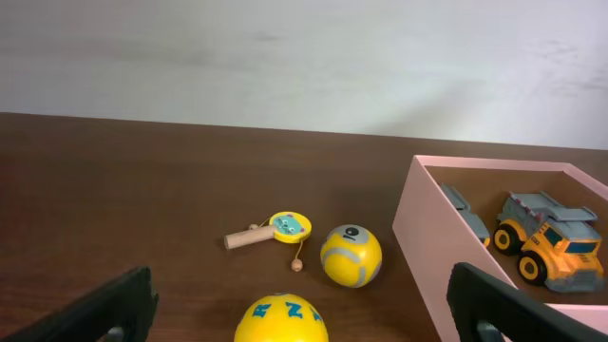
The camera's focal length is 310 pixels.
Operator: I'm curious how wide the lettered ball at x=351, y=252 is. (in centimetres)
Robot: about 5.5 cm
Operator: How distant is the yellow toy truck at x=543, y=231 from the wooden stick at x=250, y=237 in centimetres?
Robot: about 30.1 cm
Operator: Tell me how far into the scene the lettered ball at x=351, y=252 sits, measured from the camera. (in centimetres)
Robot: about 27.3 cm
